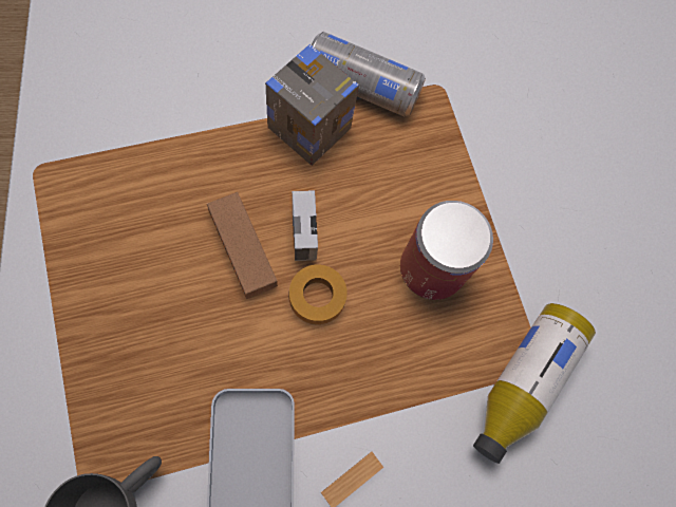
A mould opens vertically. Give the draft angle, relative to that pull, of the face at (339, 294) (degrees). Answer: 89
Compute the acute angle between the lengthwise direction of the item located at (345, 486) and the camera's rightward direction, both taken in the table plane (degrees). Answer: 37
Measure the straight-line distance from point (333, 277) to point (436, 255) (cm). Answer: 13
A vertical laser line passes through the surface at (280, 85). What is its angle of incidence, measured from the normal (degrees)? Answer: 1
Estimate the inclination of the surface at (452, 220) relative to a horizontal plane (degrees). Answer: 0
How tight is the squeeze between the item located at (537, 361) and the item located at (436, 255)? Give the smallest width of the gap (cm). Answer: 8
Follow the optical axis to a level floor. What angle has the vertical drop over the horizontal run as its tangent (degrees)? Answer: 71
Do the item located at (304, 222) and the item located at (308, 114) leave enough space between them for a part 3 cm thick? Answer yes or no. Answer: yes
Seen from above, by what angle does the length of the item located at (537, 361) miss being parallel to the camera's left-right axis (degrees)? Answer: 54
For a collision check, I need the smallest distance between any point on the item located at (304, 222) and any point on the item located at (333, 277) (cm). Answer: 1
